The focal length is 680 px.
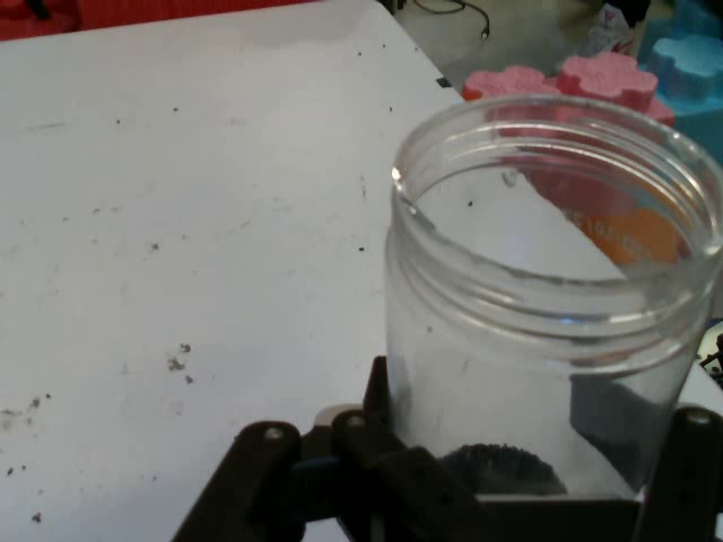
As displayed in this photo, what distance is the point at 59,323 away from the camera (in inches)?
13.95

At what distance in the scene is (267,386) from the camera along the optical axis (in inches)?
12.71

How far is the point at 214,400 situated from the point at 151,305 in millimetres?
75

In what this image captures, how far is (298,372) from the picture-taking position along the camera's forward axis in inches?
12.94

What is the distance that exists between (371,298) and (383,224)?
0.07 m

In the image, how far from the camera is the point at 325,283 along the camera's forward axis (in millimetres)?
374

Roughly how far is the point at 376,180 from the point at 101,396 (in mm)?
218

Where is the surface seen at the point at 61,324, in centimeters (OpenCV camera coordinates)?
(-15.4, 2.6, 35.4)

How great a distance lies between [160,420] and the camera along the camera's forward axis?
12.19 inches

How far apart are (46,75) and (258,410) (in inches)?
15.55

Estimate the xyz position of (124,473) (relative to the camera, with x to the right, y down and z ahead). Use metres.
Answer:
(-0.099, 0.085, 0.290)

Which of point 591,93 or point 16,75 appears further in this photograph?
point 591,93

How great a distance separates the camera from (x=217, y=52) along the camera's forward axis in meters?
0.59

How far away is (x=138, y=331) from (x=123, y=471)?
8.1 cm

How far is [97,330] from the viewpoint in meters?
0.35

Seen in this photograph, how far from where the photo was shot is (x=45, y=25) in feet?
2.50

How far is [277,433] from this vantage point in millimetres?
132

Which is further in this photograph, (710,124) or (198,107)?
(710,124)

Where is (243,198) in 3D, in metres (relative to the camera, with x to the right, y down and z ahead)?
(-0.074, -0.048, 0.433)

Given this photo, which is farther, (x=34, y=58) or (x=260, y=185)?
(x=34, y=58)

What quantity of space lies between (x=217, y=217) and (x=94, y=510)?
0.19 meters

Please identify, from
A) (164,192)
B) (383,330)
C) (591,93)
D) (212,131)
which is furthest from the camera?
(591,93)

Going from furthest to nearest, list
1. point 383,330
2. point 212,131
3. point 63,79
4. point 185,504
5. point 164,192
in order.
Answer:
point 63,79, point 212,131, point 164,192, point 383,330, point 185,504
